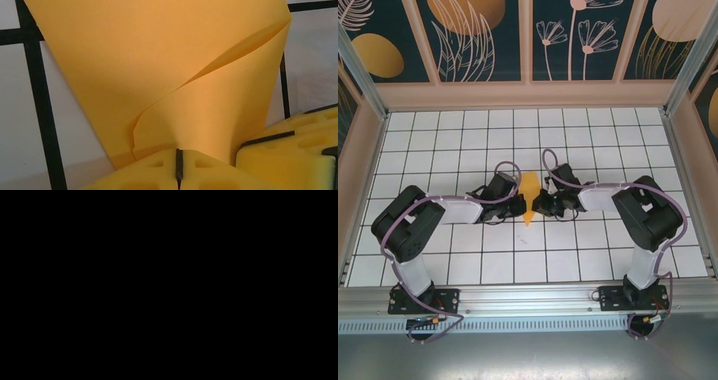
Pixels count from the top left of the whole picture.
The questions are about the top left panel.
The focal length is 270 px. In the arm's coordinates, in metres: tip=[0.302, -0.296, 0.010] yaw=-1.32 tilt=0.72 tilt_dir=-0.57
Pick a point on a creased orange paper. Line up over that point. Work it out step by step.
Creased orange paper: pixel (156, 14)
Where the gripper would land: (174, 161)
Error right in the picture ~ -0.007 m
Error up in the picture ~ 0.051 m
Picture right, in the arm's axes = (cos(yaw), sin(yaw)) = (cos(-1.32), sin(-1.32)) = (0.248, -0.969)
Picture up, in the arm's axes = (-sin(yaw), cos(yaw)) = (0.969, 0.248)
Move = error right * picture right + error up * picture up = -0.007 * (0.248, -0.969) + 0.051 * (0.969, 0.248) = (0.048, 0.019) m
Target = tip + move = (0.302, -0.296) + (0.048, 0.019) = (0.350, -0.277) m
Length of the move = sqrt(0.048**2 + 0.019**2) = 0.052 m
Lined up before the move (within 0.02 m)? 0.052 >= 0.02, so no
